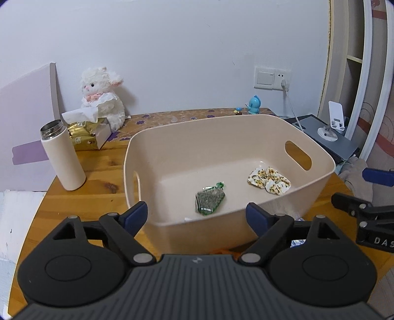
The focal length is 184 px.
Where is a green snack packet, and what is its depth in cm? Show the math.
Position in the image: (209, 200)
Edge pixels: (195, 205), (225, 194)
Size in pixels = sqrt((225 - 195)^2 + (205 - 194)^2) = 32 px
Real size: about 5.6 cm
Distance from the camera = focal length * real size / size in pixels = 184 * 5.6 / 32 = 32.2 cm
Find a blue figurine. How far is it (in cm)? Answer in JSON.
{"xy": [253, 105], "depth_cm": 64.0}
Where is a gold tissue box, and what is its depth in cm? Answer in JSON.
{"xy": [85, 137], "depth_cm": 45.7}
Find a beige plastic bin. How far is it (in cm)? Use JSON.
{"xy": [172, 152], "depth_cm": 34.7}
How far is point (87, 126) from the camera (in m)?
0.464
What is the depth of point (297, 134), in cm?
30.7
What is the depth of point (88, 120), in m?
0.470
